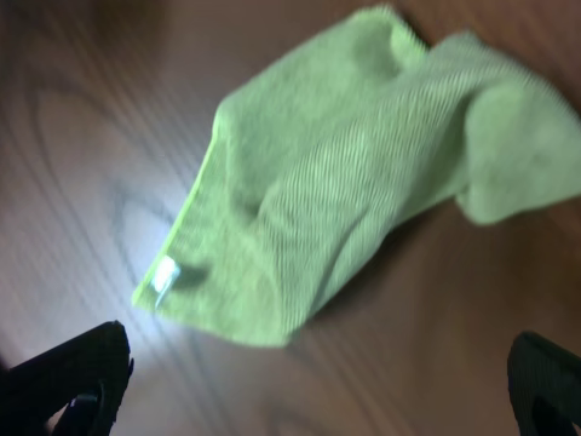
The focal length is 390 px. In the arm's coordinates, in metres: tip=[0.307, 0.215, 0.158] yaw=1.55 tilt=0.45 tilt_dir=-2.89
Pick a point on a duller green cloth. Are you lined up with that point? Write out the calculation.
Duller green cloth: pixel (380, 126)
Going straight down, the gripper lands at: (344, 283)
Gap right in the image ≈ 0.017 m
Gap up in the image ≈ 0.076 m
Image right, in the arm's axes = (cos(yaw), sin(yaw)) = (cos(1.55), sin(1.55)) = (0.021, 1.000)
Image up, in the arm's axes = (-sin(yaw), cos(yaw)) = (-1.000, 0.021)
Move = gap right × image right + gap up × image up = 0.017 × (0.021, 1.000) + 0.076 × (-1.000, 0.021) = (-0.076, 0.019) m
Goal = tip + move = (0.307, 0.215) + (-0.076, 0.019) = (0.231, 0.234) m
Distance to move = √((-0.076)² + 0.019²) = 0.078 m
Lined up (within 0.02 m)? 0.078 ≥ 0.02, so no
